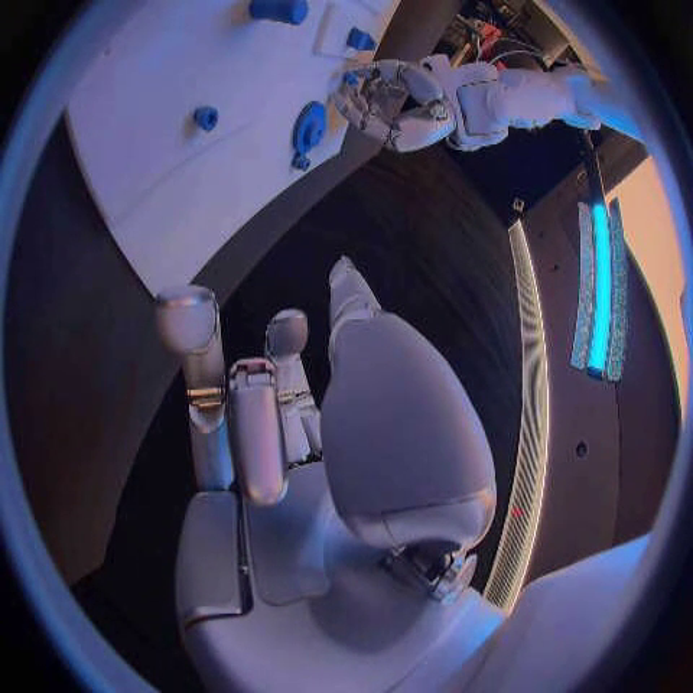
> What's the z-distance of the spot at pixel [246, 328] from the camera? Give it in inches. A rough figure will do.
12 inches.
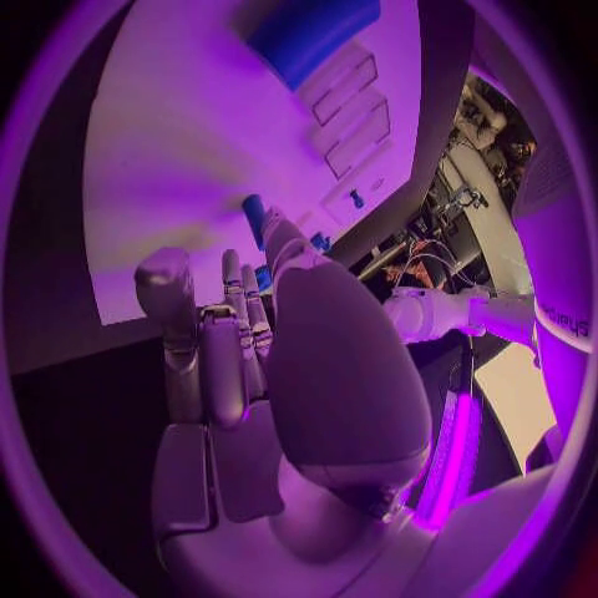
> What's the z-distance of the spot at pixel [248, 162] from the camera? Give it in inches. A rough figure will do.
4 inches.
